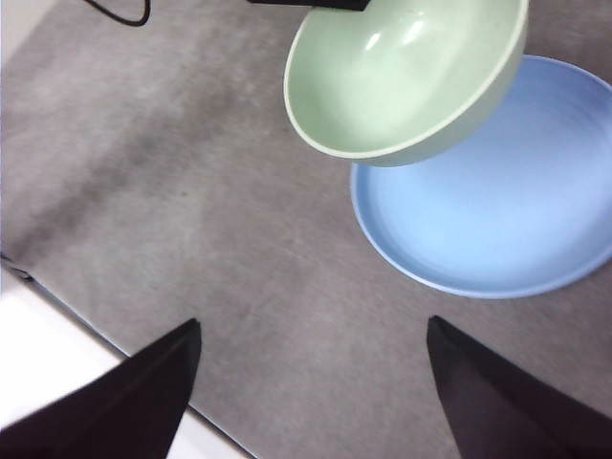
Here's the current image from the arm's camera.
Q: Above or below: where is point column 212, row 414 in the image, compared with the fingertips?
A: Below
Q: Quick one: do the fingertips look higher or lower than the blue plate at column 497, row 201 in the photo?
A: Lower
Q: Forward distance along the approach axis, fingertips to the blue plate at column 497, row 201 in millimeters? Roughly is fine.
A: 206 mm
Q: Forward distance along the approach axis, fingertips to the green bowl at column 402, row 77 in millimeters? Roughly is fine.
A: 194 mm
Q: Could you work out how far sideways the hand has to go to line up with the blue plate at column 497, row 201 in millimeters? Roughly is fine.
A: Right by 138 mm
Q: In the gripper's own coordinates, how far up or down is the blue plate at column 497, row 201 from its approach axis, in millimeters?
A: Down by 27 mm
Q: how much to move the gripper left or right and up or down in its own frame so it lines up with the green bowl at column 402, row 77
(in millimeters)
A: Right by 57 mm; up by 62 mm
